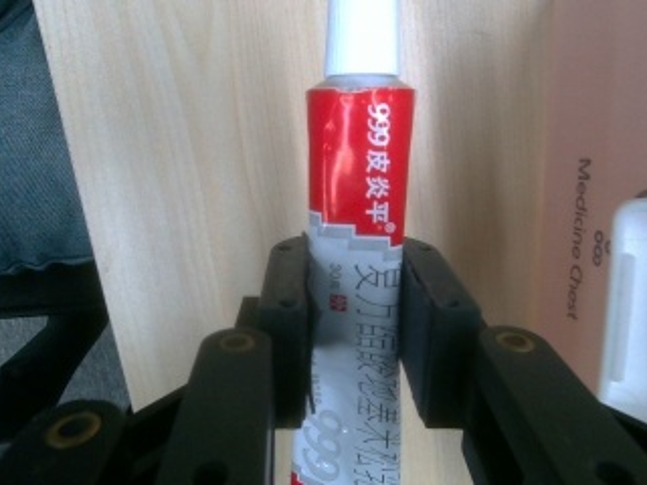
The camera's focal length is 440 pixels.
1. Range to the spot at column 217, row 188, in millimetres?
184
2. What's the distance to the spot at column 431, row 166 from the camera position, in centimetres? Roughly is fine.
18
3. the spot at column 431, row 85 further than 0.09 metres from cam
Yep
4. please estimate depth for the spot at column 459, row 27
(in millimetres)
170
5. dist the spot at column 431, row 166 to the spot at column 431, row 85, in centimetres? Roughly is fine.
3
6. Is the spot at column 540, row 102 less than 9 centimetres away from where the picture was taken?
Nope
